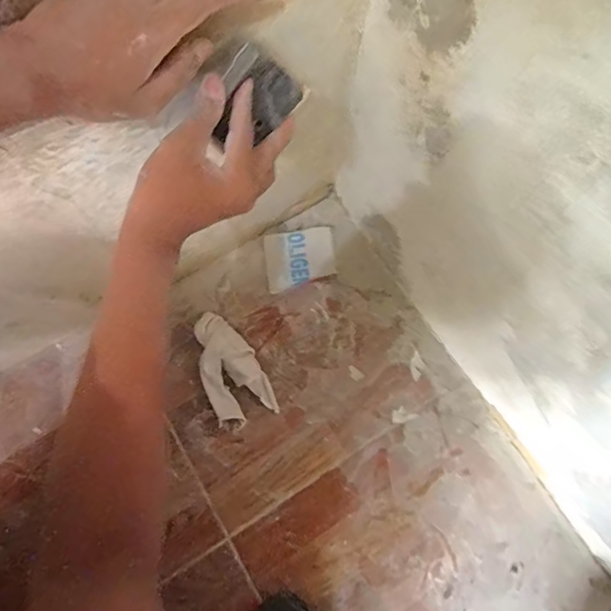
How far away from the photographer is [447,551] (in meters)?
0.540

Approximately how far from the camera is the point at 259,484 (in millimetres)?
567

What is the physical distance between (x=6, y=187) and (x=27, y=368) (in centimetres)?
34.0

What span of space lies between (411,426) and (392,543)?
0.141 meters

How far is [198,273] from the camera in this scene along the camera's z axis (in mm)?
644

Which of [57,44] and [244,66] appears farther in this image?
[244,66]

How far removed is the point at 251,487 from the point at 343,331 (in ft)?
0.767

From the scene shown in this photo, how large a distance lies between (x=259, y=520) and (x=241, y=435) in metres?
0.104

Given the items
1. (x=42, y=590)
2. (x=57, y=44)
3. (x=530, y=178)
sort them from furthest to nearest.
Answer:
(x=42, y=590) → (x=530, y=178) → (x=57, y=44)

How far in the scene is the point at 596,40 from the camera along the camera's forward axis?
23.0cm

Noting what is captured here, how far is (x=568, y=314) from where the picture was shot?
1.168 ft

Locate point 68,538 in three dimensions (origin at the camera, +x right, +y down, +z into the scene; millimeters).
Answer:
(-283, 278, 537)

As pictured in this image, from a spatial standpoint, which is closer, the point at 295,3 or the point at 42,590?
the point at 295,3

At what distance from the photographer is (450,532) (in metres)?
0.548

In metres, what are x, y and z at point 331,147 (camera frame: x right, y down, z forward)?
(0.032, -0.197, 0.560)

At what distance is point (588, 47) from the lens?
23.5 centimetres

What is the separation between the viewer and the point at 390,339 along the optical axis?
2.008 ft

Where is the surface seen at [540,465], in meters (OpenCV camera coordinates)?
(0.278, 0.189, 0.532)

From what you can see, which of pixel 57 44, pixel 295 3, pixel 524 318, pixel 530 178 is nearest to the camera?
pixel 57 44

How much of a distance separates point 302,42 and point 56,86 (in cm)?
20.8

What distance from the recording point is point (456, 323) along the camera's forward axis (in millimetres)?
536

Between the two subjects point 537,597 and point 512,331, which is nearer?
point 512,331

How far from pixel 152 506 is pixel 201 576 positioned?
3.95 inches
